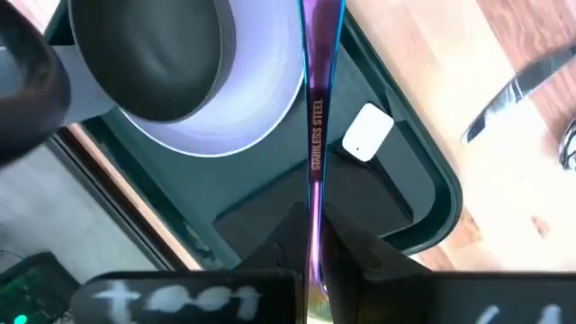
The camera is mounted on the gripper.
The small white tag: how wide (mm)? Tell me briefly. To fit around the small white tag, the fingers should spread 35 mm.
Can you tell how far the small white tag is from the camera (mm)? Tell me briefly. Looking through the camera, the small white tag is about 284 mm away.
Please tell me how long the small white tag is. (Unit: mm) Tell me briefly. The true length of the small white tag, not its pixel size, is 51 mm.
